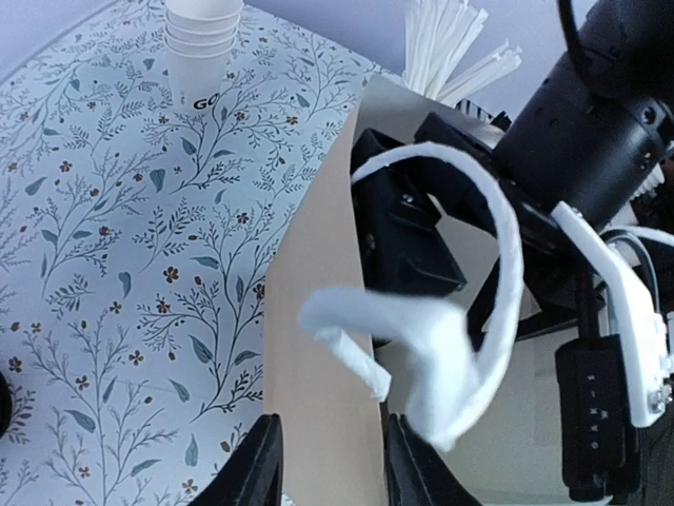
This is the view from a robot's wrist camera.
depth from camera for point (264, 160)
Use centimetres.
About 44.5 cm.
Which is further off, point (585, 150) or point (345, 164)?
Point (345, 164).
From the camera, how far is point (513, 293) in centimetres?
About 8.8 cm.
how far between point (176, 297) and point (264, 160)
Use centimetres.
About 20.7 cm.
